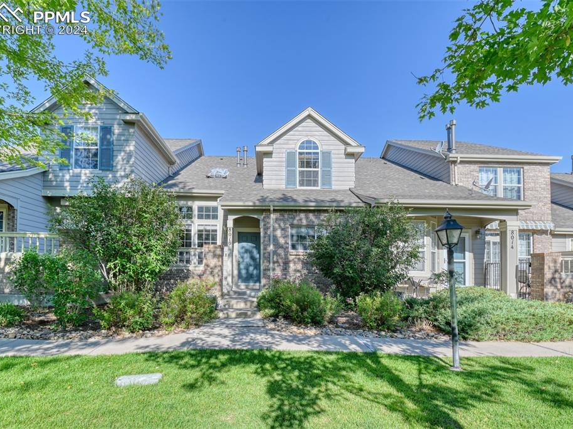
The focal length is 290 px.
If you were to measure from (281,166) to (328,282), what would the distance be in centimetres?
502

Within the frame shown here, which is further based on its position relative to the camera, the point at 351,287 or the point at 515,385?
the point at 351,287

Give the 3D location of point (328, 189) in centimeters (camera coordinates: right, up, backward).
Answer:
(171, 103, -1184)

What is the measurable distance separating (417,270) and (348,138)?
584 cm

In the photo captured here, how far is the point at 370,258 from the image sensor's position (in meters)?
7.95

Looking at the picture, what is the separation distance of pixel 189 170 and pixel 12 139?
268 inches

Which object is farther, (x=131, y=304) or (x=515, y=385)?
(x=131, y=304)

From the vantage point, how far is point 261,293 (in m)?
8.72

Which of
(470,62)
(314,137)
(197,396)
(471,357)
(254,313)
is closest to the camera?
(197,396)

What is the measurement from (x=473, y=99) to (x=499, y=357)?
4.42 metres

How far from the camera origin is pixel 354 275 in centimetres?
798

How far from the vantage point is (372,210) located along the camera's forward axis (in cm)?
846

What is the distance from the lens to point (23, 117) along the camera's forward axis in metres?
8.07

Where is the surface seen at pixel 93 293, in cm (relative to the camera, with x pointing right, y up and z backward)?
(-443, -181, -661)

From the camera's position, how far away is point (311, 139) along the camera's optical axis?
11.9 metres

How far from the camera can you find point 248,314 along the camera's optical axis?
805 centimetres

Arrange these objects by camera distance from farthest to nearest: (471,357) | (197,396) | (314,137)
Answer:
1. (314,137)
2. (471,357)
3. (197,396)

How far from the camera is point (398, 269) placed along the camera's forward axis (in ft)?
28.1

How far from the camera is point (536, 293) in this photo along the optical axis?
9.31 meters

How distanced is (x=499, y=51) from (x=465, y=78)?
1.98 feet

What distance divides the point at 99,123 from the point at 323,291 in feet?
34.0

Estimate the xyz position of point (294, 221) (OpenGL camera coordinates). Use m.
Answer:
(0.28, -0.25, -10.37)

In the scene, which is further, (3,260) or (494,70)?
(3,260)
